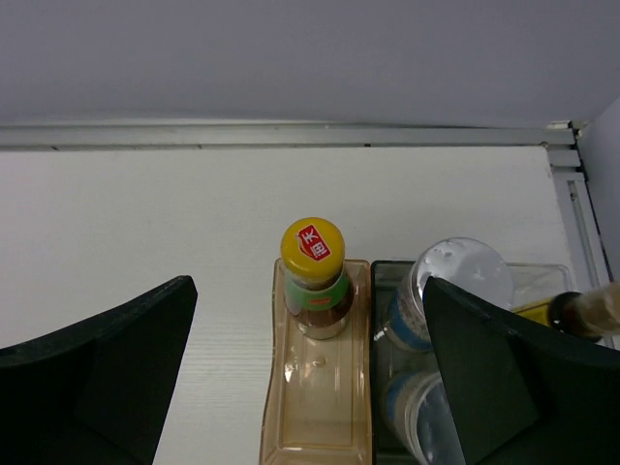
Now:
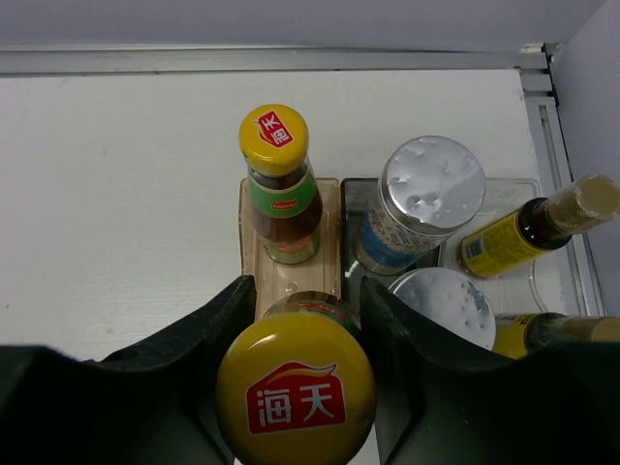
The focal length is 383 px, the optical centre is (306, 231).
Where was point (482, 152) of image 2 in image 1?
[511, 228]
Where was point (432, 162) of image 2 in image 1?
[461, 263]
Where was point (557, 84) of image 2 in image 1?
[585, 160]
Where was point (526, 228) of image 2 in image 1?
[556, 321]
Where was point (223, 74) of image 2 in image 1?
[260, 148]
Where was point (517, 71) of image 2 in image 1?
[544, 147]
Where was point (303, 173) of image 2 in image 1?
[338, 276]
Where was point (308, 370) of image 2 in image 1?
moved
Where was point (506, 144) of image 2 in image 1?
[534, 221]
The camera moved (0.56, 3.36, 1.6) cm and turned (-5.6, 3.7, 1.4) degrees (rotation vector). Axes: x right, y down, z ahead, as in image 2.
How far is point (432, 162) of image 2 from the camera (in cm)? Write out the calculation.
Same point in image 1: (461, 263)
Lens distortion: small
With the camera's turn undone = (461, 263) rotated by (5.6, -3.7, -1.4) degrees = (433, 222)
Parallax in y = 222 - 162 = 60 px
Pixels from centre = 222 - 231 = -9 px
Depth = (focal length × move down - pixels from centre × move ahead) / parallax = (383 × 3.36 - (-9) × 1.6) / 60 = (1286.88 - (-14.4)) / 60 = 1301.28 / 60 = 21.7 cm
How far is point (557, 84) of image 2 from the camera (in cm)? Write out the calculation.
Same point in image 1: (585, 160)
Lens distortion: small
With the camera's turn undone = (585, 160) rotated by (5.6, -3.7, -1.4) degrees = (553, 118)
Parallax in y = 118 - 84 = 34 px
Pixels from centre = 118 - 231 = -113 px
Depth = (focal length × move down - pixels from centre × move ahead) / parallax = (383 × 3.36 - (-113) × 1.6) / 34 = (1286.88 - (-180.8)) / 34 = 1467.68 / 34 = 43.2 cm
